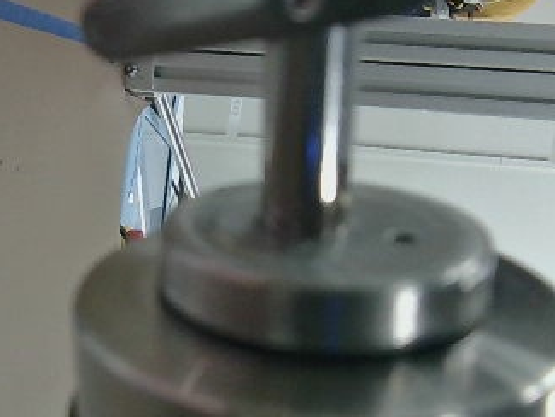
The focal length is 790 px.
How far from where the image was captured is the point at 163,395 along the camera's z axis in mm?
164

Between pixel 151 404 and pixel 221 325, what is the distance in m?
0.024

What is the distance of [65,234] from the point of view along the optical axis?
0.488m

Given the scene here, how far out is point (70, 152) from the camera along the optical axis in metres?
0.485

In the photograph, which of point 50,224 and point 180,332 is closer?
point 180,332

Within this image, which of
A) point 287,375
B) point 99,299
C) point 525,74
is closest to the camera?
point 287,375

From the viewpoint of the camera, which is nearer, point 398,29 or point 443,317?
point 443,317

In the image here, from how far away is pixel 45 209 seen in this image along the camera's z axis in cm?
45.1

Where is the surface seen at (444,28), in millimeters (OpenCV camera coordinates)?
(109, -118, 540)

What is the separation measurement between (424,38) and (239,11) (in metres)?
0.407

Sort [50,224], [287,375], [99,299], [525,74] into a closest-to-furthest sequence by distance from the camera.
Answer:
1. [287,375]
2. [99,299]
3. [50,224]
4. [525,74]

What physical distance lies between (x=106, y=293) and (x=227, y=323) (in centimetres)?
4.7

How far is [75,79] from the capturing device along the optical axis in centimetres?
48.4

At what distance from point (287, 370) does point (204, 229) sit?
44 mm

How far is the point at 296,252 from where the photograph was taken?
18.6cm

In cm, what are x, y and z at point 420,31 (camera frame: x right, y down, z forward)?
(9.4, -11.6, 54.1)

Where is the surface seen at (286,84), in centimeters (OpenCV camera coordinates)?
(0.2, -2.7, 17.4)

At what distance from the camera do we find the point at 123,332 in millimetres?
185

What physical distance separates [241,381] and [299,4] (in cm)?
7.7

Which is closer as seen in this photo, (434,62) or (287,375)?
(287,375)

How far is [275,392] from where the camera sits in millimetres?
162

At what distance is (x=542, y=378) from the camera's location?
0.201 m

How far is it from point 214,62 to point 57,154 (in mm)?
145
